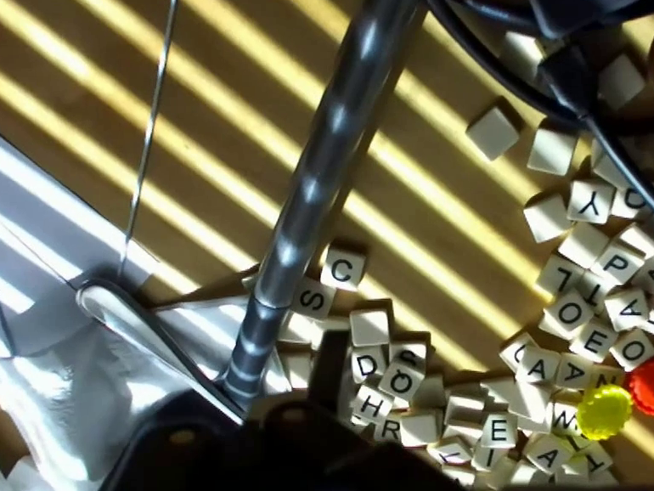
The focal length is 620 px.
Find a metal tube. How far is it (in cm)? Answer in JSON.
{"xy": [391, 8], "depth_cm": 23.2}
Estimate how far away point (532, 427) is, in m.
0.328
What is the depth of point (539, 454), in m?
0.332
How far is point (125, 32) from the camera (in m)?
0.266
